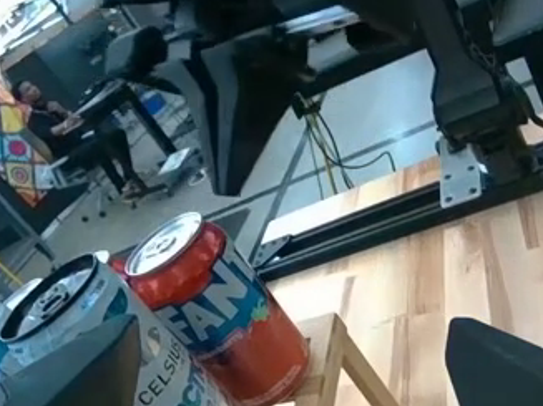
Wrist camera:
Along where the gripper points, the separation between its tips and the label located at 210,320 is 16.9 centimeters.
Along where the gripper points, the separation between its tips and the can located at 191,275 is 16.8 centimeters.
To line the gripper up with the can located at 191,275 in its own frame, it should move 3.9 centimeters to the left and 5.8 centimeters down.
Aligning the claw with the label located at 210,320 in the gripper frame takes 3.0 centimeters to the left and 8.6 centimeters down.
